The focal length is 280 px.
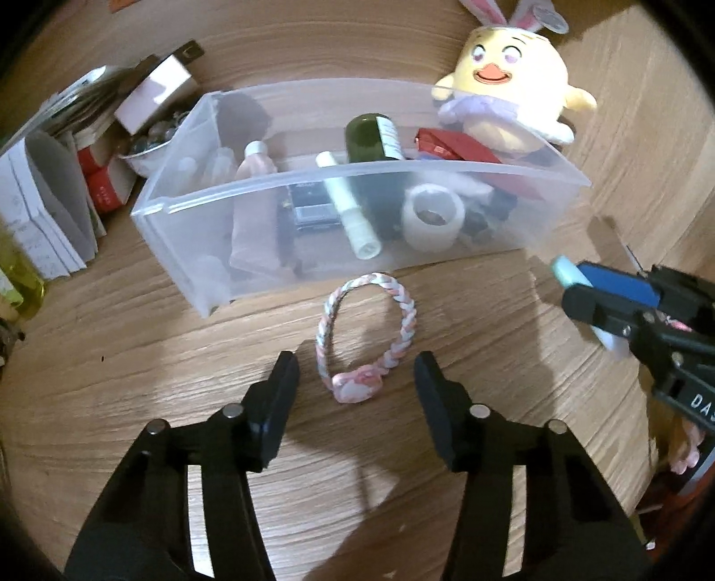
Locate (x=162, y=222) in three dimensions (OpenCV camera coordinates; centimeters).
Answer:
(-7.2, -2.4, 8.1)

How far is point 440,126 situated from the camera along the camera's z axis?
0.244 metres

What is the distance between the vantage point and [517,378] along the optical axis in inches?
5.04

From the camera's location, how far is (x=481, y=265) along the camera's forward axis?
17.2 cm

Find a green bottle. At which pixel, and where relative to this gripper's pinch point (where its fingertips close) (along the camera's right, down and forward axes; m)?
[371, 139], offset (0.010, -0.135, 0.034)

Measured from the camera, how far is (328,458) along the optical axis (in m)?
0.103

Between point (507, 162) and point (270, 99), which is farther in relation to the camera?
point (507, 162)

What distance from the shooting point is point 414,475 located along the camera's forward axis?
10.0cm

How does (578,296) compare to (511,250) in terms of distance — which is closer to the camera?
(578,296)

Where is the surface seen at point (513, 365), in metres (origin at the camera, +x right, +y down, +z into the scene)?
(0.088, 0.043, 0.132)

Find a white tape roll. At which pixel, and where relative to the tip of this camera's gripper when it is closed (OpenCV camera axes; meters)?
(431,217), offset (0.037, -0.070, -0.002)

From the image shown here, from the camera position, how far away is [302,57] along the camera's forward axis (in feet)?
0.729

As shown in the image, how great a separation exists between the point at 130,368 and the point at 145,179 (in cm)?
21.1

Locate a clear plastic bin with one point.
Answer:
(559, 177)

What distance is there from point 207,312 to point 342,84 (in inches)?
7.98

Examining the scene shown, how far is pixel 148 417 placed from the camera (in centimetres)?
10.0

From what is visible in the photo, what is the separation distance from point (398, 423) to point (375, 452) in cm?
1.8

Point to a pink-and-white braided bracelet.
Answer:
(402,326)

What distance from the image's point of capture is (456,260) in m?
0.173

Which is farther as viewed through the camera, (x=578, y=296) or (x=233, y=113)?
(x=233, y=113)

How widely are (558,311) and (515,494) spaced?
0.125 metres
